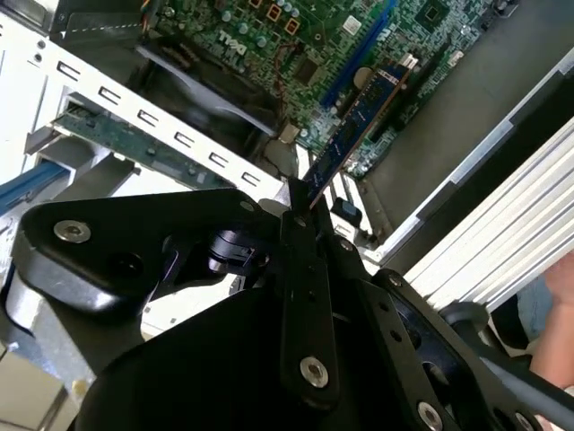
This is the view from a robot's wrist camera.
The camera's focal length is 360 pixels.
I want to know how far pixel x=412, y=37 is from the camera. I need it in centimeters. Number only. 31.3
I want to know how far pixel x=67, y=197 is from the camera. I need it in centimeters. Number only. 28.8
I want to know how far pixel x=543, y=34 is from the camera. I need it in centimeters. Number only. 24.5
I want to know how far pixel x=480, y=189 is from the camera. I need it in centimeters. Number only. 21.7
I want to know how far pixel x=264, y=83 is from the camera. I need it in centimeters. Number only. 33.4
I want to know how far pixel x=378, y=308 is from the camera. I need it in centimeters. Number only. 8.8
